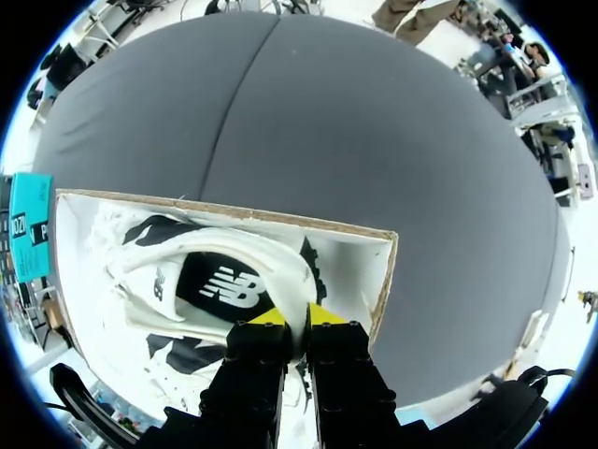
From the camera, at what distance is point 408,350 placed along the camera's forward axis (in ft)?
0.73

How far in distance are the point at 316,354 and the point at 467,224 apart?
292mm

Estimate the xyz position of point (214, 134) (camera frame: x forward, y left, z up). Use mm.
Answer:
(196, 99, 111)

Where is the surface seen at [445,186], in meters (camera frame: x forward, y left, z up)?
(0.211, -0.199, 0.059)

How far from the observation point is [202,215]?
4.03 inches

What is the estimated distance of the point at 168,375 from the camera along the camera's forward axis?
0.391 feet

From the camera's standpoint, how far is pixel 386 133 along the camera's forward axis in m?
0.20

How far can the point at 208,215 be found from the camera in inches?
4.02

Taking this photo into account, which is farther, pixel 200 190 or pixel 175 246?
pixel 200 190

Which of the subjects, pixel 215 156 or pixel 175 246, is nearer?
pixel 175 246

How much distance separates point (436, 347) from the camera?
0.742ft

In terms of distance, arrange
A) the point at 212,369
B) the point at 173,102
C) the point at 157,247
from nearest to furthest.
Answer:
the point at 157,247
the point at 212,369
the point at 173,102

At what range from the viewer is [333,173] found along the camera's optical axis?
0.20m

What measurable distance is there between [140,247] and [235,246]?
0.257 feet

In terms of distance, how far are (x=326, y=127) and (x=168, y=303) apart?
0.741ft

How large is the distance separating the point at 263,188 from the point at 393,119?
187 millimetres

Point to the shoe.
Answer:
(220,282)

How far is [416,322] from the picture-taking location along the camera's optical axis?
218 millimetres
